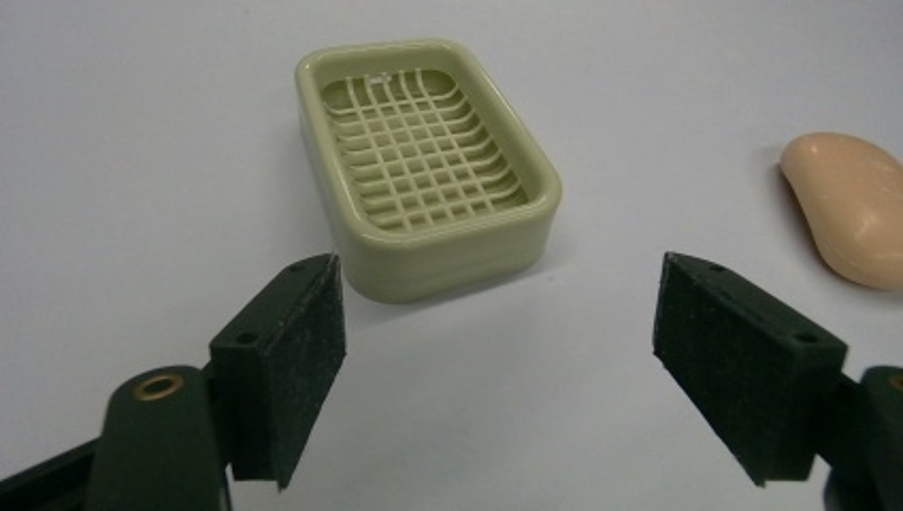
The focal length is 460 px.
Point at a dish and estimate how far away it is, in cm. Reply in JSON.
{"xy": [427, 160], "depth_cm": 20.0}
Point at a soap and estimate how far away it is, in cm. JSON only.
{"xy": [852, 218], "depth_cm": 19.9}
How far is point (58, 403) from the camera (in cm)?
14.2
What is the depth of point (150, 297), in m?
0.166
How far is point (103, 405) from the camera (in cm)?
14.3
